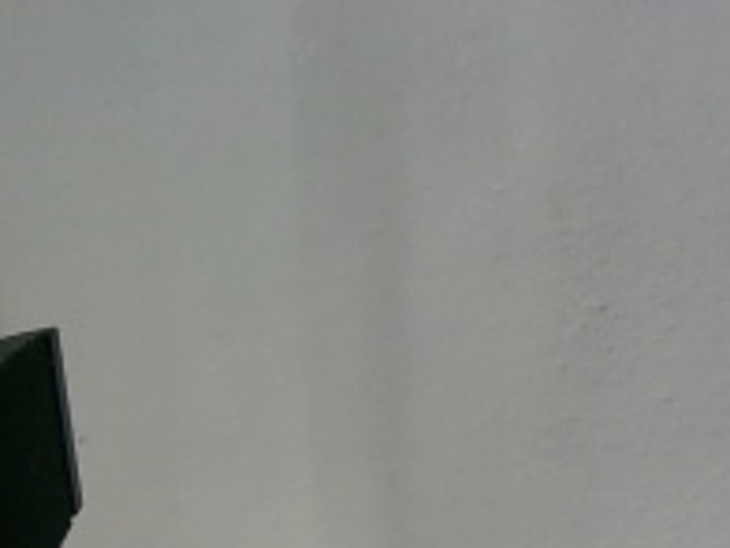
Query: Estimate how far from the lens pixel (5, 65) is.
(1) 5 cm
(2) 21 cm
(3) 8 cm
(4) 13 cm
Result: 2
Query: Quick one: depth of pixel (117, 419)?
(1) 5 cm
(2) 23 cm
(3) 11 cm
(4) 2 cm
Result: 2
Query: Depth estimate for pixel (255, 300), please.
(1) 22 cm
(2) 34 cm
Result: 1
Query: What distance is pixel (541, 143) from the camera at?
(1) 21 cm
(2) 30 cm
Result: 1
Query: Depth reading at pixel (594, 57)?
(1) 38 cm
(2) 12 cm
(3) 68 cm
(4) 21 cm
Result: 4
